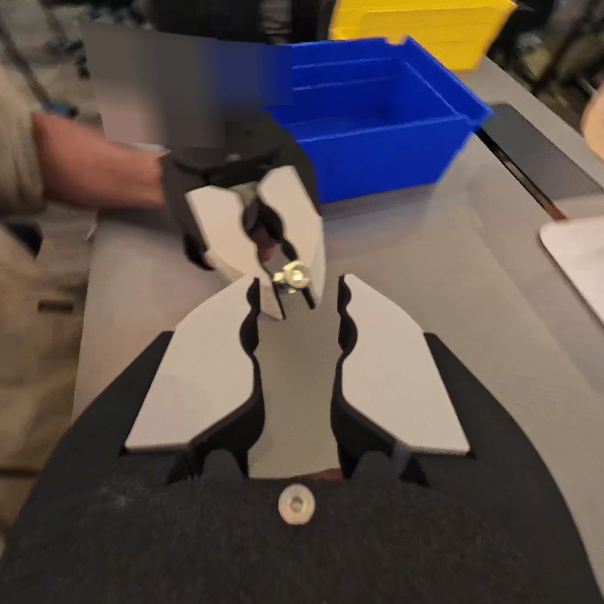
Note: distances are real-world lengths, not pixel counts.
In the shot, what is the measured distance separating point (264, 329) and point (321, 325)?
59 mm

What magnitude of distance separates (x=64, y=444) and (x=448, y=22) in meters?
0.744

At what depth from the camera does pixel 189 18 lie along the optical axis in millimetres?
131

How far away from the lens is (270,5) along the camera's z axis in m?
2.278

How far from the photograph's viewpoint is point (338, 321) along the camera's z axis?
0.313 m

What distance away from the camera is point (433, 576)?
0.138ft

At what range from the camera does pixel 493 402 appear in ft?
0.235

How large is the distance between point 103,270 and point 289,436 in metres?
0.267

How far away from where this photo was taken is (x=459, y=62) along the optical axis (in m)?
0.581

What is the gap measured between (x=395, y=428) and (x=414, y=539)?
0.022m

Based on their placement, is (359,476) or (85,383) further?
(85,383)

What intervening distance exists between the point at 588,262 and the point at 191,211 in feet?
1.453

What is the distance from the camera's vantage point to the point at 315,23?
67.1cm

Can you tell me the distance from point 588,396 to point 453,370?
1.007 ft

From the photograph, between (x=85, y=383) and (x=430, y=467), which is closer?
(x=430, y=467)

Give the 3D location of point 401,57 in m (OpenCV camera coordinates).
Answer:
(0.149, -0.363, 0.438)

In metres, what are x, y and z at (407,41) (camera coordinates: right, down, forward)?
(0.150, -0.370, 0.418)

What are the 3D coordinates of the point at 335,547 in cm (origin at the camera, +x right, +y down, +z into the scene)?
(0.5, 3.7, 4.5)

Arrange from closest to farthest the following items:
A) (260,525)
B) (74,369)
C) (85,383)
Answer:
(260,525), (85,383), (74,369)

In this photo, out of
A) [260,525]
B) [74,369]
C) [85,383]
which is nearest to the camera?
[260,525]

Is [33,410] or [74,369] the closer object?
[33,410]

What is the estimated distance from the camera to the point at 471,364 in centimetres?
28.8

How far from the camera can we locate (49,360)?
312 millimetres
